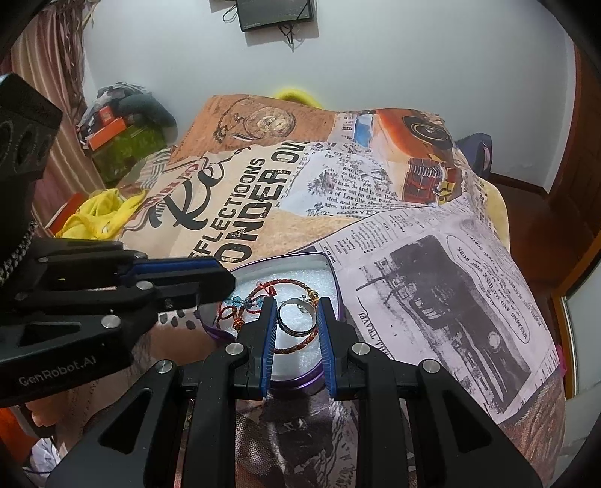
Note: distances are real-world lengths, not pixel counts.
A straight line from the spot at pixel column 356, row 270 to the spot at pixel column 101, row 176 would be 191.6 cm long.
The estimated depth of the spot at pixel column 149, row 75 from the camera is 107.0 cm.
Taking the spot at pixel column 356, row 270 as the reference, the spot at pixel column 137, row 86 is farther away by 89.4 cm.
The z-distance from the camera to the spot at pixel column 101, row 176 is 124.4 cm.
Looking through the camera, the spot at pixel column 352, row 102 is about 111.2 cm away.
